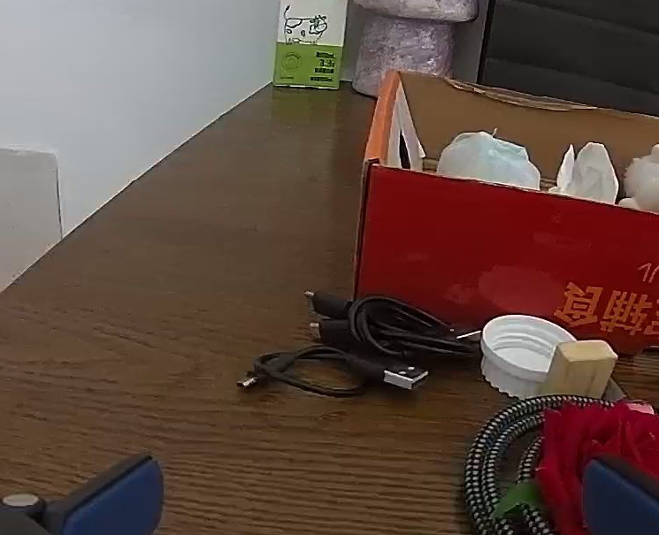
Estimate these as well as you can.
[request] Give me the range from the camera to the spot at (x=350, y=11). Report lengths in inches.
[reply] 27
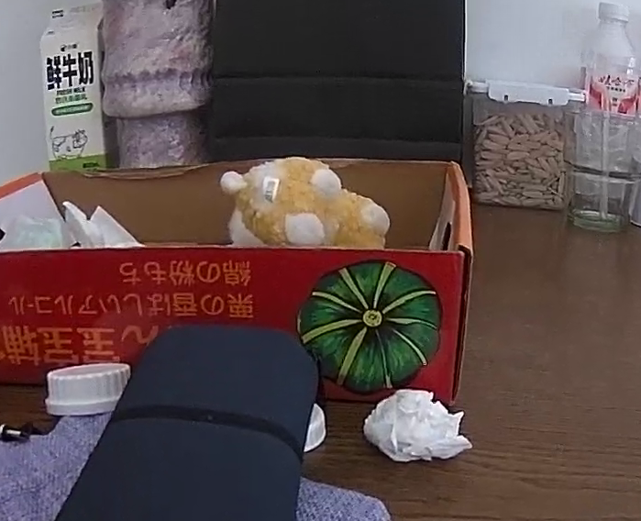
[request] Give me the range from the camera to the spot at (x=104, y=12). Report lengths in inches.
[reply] 28
